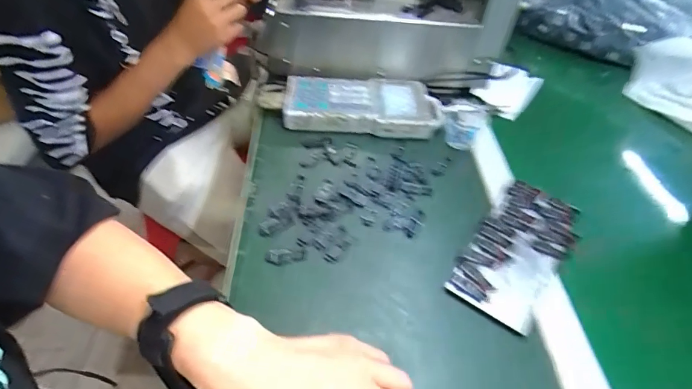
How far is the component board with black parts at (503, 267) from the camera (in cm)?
43.3
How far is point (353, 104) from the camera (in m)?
0.56
